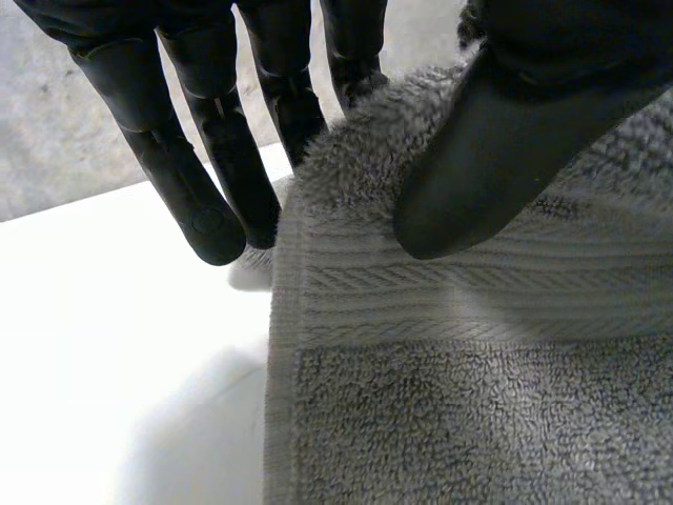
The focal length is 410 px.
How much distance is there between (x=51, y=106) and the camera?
0.551 metres

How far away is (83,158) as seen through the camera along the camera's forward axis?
0.591 meters

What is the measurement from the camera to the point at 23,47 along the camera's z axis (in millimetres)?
519

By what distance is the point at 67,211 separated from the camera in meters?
0.548

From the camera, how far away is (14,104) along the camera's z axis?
0.524 m

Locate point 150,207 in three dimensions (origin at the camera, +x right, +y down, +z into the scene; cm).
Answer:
(-24.0, -6.2, 52.8)

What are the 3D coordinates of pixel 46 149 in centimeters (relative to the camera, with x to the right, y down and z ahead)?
(-39.7, -14.5, 55.8)

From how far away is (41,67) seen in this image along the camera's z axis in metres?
0.536

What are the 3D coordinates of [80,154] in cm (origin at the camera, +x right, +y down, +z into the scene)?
(-36.9, -14.6, 58.7)

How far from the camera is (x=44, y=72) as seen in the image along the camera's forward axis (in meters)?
0.538

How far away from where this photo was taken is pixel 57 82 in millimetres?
550

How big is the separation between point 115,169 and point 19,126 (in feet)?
0.407

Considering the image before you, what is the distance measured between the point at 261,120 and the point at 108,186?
30.1cm

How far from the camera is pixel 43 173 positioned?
0.561 metres
